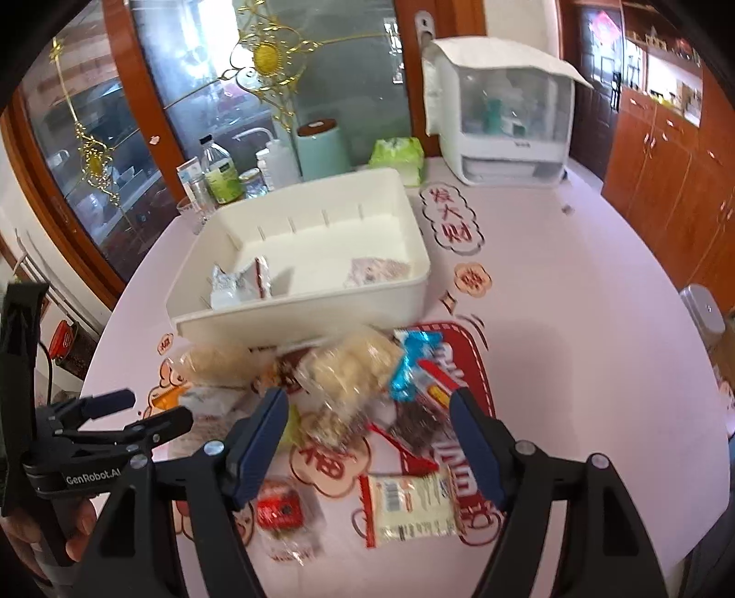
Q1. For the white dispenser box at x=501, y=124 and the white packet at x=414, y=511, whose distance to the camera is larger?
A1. The white dispenser box is the more distant one.

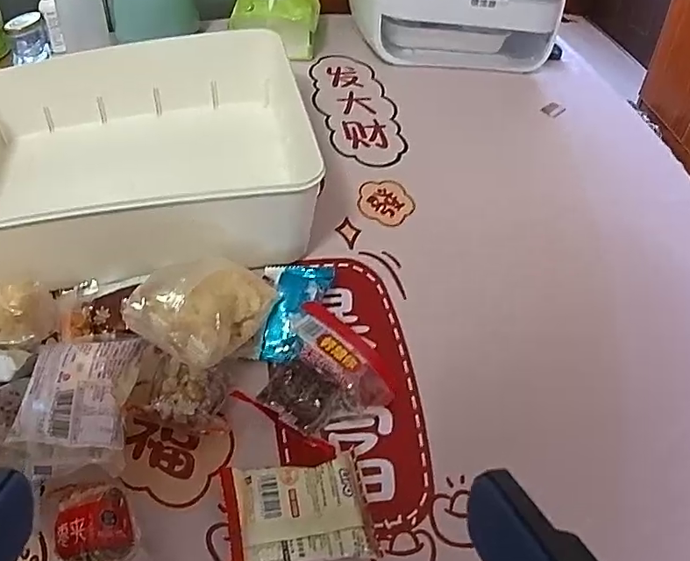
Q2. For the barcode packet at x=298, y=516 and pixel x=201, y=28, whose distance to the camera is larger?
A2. Pixel x=201, y=28 is the more distant one.

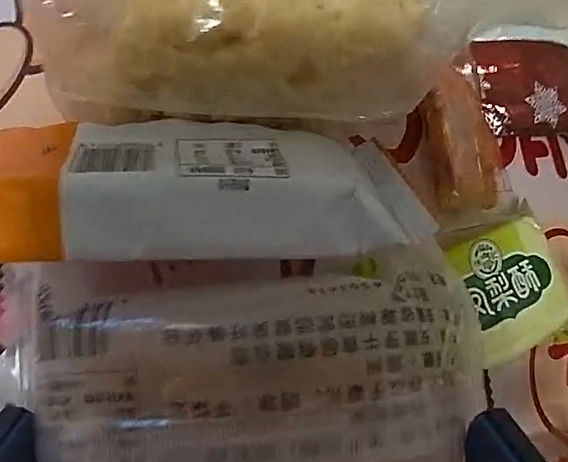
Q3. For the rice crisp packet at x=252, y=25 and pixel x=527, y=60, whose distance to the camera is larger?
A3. Pixel x=527, y=60 is the more distant one.

